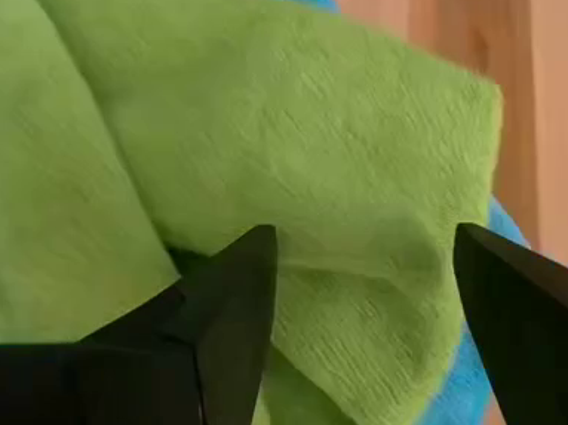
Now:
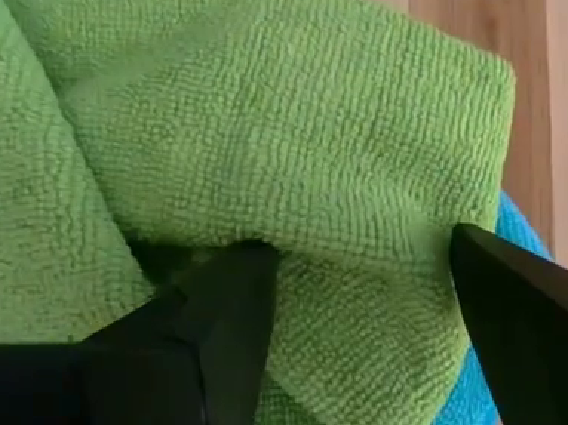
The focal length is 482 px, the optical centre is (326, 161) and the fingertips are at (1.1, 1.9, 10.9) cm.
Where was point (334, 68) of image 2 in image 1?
[341, 92]
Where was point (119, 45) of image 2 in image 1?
[155, 70]
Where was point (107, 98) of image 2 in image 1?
[146, 118]
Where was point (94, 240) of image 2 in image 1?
[135, 240]
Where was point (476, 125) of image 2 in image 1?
[469, 140]
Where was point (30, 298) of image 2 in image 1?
[82, 288]
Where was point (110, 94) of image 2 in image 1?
[148, 114]
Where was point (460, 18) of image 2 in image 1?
[454, 40]
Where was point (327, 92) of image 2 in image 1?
[334, 113]
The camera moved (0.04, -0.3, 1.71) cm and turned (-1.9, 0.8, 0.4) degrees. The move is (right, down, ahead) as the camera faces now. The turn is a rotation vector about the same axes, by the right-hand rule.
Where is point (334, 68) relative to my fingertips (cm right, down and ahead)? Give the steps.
In image 1: (341, 92)
Lens distortion: small
Without the rotation = (341, 92) rotated by (1.9, -0.8, -0.4) degrees = (334, 76)
Parallax in y = 76 - 68 = 8 px, too small to triangulate
Depth by eye: about 10.6 cm
Right of the camera = (x - centre x) * depth / focal length = (334 - 326) * 10.6 / 482 = 0.2 cm
Down from the camera = (y - centre y) * depth / focal length = (68 - 161) * 10.6 / 482 = -2.0 cm
From the fingertips = (right, down, depth) - fingertips = (0.2, -2.0, 10.6) - (1.1, 1.9, 10.9) = (-0.9, -3.9, -0.3) cm
Between the fingers? no
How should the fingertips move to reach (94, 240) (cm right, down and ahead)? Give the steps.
In image 1: (135, 240)
Lens distortion: small
Without the rotation = (135, 240) rotated by (1.9, -0.8, -0.4) degrees = (129, 225)
Parallax in x = 129 - 94 = 35 px
Pixels from centre = 129 - 326 = -197 px
Depth = (focal length * move right - pixels from centre * move ahead) / parallax = (482 * 0.04 - (-197) * 1.71) / 35 = (19.28 - (-336.87)) / 35 = 356.15 / 35 = 10.2 cm
Right of the camera = (x - centre x) * depth / focal length = (94 - 326) * 10.2 / 482 = -4.9 cm
Down from the camera = (y - centre y) * depth / focal length = (240 - 161) * 10.2 / 482 = 1.7 cm
From the fingertips = (right, down, depth) - fingertips = (-4.9, 1.7, 10.2) - (1.1, 1.9, 10.9) = (-6.0, -0.2, -0.7) cm
Between the fingers? no
